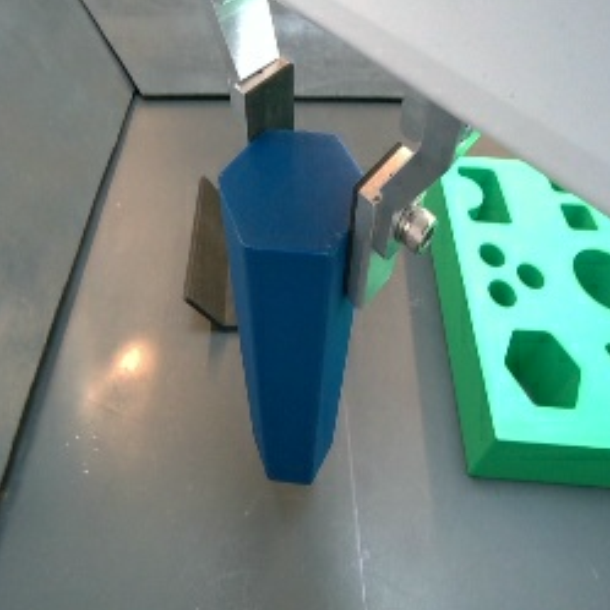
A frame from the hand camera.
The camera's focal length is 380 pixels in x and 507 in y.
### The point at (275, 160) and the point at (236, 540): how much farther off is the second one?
4.4 inches

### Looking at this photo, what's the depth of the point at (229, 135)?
18.8 inches

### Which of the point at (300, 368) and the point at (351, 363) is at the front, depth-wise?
The point at (300, 368)

